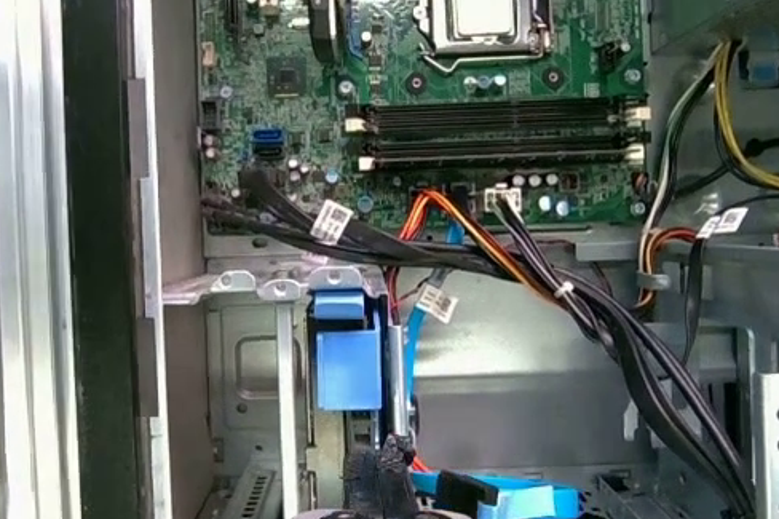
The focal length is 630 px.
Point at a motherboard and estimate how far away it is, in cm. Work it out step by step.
Position in the image: (420, 11)
Opposite edges: (200, 37), (640, 26)
Size in the image = sqrt((640 - 200)**2 + (37 - 26)**2) = 440 px
True size ~ 24.3 cm
Depth = focal length * true size / size in the image = 630 * 24.3 / 440 = 34.8 cm
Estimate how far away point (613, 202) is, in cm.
34.5
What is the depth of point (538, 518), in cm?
17.5
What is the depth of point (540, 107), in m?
0.339
